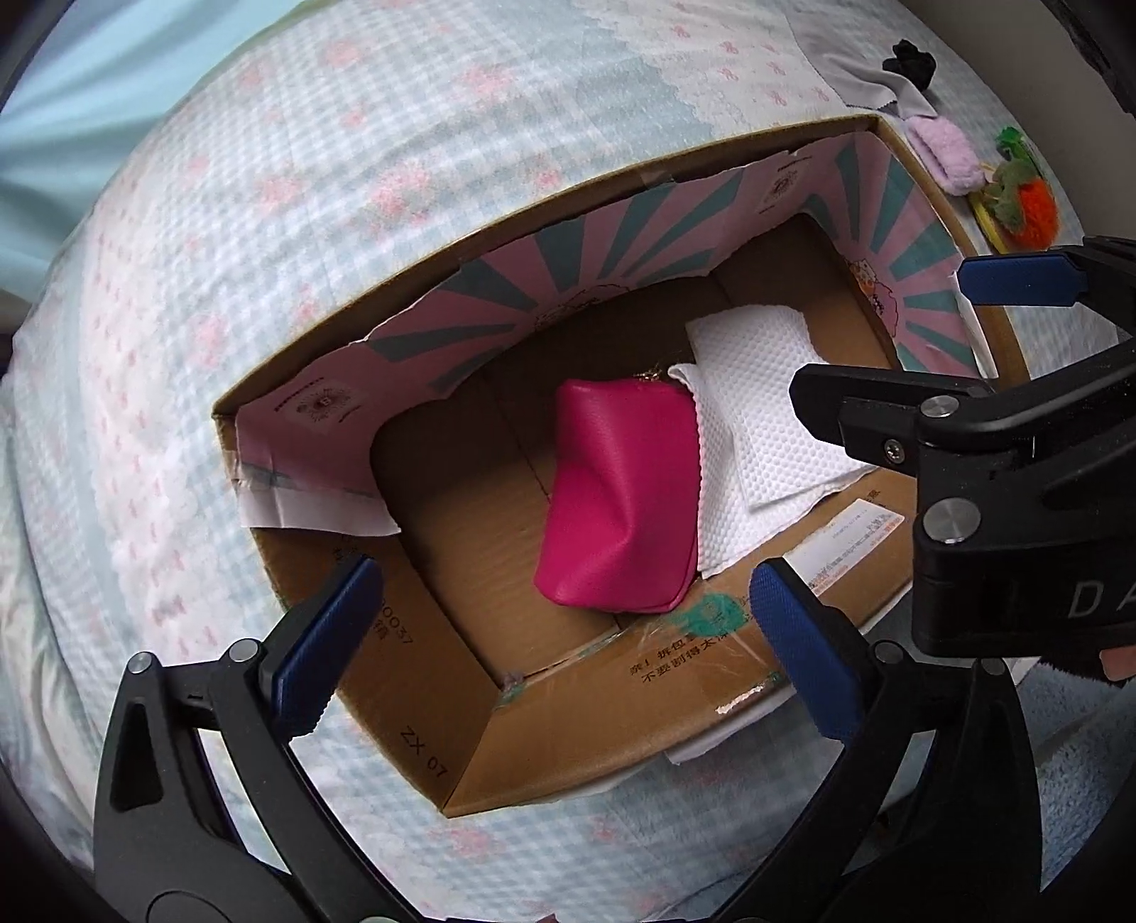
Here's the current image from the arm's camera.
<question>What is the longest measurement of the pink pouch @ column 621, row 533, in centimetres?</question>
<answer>about 9.6 centimetres</answer>
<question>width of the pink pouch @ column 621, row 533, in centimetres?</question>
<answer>about 6.4 centimetres</answer>
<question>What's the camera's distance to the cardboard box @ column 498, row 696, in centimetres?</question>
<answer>about 18.8 centimetres</answer>
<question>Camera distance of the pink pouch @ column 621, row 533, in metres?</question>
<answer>about 0.161 metres</answer>
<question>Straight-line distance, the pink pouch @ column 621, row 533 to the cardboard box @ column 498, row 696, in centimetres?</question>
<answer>about 11.1 centimetres</answer>
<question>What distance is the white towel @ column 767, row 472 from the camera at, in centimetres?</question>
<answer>about 19.0 centimetres</answer>
